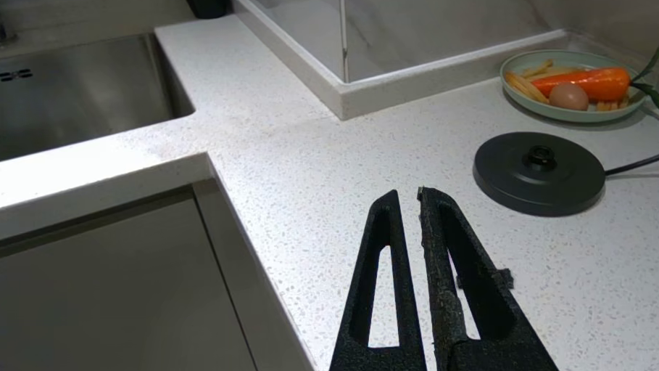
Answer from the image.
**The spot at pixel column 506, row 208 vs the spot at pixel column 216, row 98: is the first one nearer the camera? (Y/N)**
Y.

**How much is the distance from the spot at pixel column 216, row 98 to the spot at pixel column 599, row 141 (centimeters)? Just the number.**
51.9

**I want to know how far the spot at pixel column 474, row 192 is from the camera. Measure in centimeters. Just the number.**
48.7

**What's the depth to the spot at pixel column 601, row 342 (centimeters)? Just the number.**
33.3

